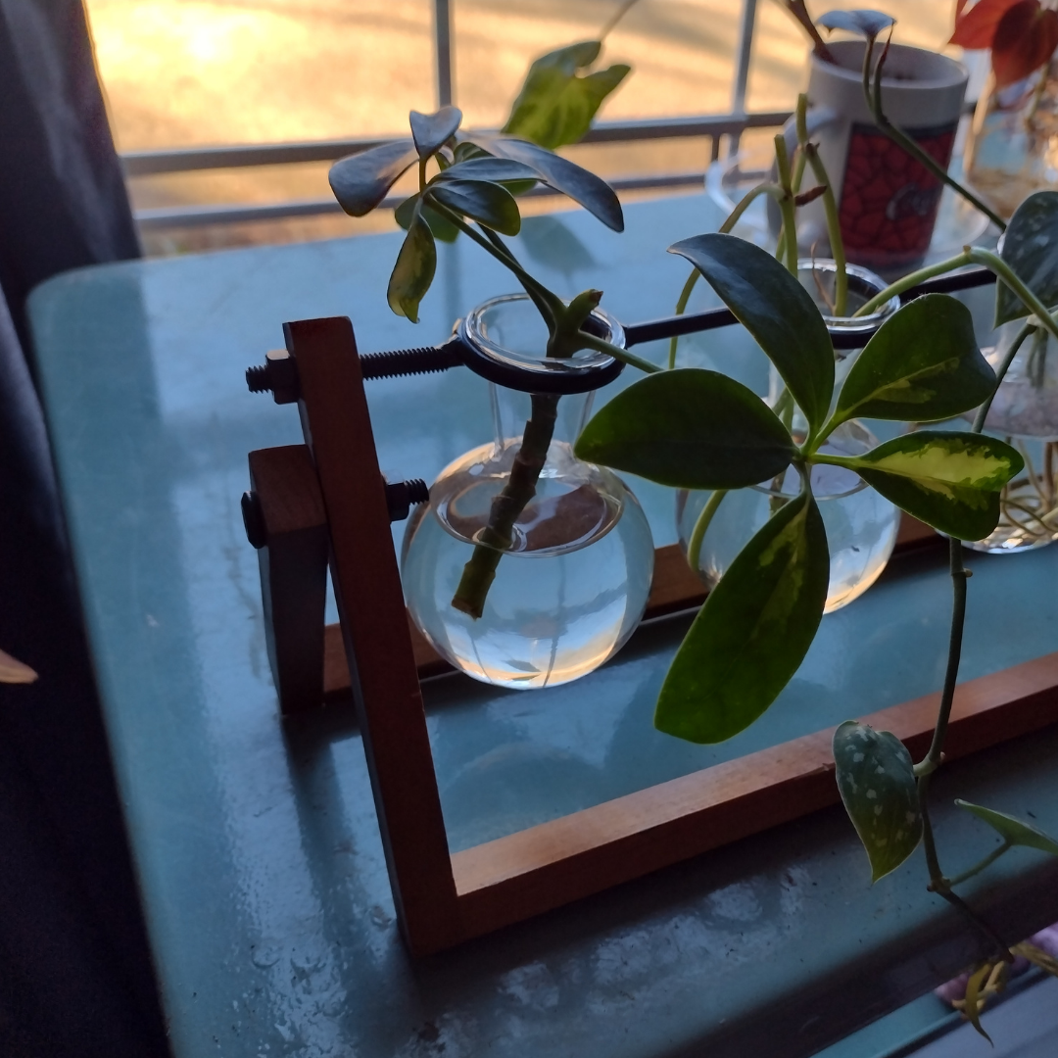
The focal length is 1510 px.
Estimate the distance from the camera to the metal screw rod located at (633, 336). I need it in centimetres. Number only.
38.3

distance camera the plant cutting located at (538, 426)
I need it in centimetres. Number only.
36.2

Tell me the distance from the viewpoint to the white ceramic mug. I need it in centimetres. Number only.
59.5

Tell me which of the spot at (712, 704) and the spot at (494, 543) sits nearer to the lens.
spot at (712, 704)

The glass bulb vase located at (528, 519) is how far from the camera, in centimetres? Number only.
39.9

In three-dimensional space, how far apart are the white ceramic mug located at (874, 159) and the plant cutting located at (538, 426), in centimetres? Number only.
29.5

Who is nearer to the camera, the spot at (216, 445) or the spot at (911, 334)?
spot at (911, 334)

